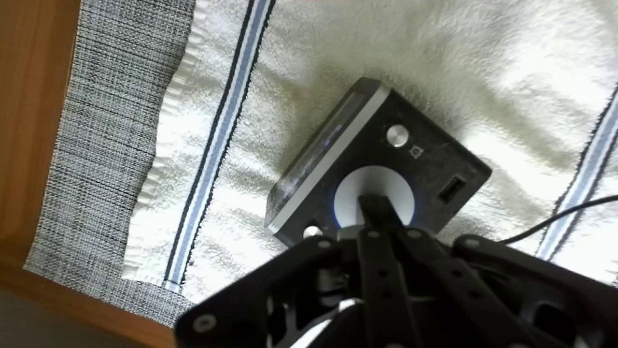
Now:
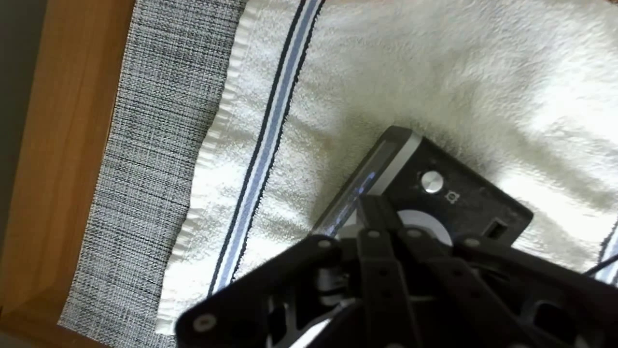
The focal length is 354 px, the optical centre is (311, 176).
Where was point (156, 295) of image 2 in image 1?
[123, 242]
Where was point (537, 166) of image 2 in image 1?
[501, 124]
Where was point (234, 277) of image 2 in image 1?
[201, 227]
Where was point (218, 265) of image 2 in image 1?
[184, 214]
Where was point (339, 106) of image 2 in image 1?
[309, 54]
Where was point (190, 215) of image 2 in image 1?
[156, 164]
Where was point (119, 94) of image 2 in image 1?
[78, 34]
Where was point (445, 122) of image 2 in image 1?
[415, 75]
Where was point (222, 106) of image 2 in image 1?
[188, 50]
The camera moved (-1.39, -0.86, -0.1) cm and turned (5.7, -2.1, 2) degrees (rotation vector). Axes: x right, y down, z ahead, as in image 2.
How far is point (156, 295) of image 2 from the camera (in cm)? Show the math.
In image 1: (123, 242)
Lens distortion: small
Without the rotation = (123, 242) rotated by (-5.7, 2.1, -2) degrees = (138, 284)
Shift in x = 138 - 156 = -18 px
Pixels from centre = 138 - 311 = -173 px
Depth = (focal length * move right - pixels from centre * move ahead) / shift = (354 * (-1.39) - (-173) * (-0.1)) / (-18) = (-492.06 - 17.3) / (-18) = -509.36 / (-18) = 28.3 cm
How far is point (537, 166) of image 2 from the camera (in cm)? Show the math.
In image 1: (501, 124)
Lens distortion: small
Without the rotation = (501, 124) rotated by (-5.7, 2.1, -2) degrees = (515, 152)
Shift in x = 515 - 537 = -22 px
Pixels from centre = 515 - 311 = 204 px
Depth = (focal length * move right - pixels from centre * move ahead) / shift = (354 * (-1.39) - 204 * (-0.1)) / (-22) = (-492.06 - (-20.4)) / (-22) = -471.66 / (-22) = 21.4 cm
